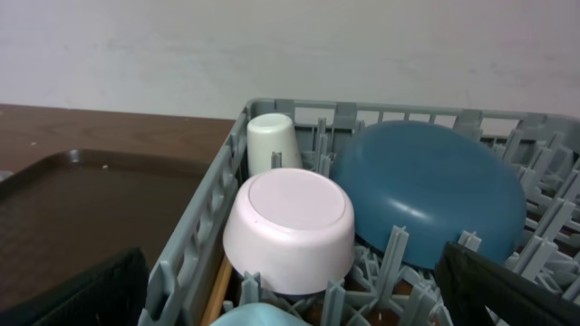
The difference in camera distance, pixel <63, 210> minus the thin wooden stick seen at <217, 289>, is 11.6 centimeters.
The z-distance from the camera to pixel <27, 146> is 50.4 centimeters.
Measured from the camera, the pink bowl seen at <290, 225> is 21.4 centimeters away.
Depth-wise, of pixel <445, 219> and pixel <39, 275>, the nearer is pixel <445, 219>.
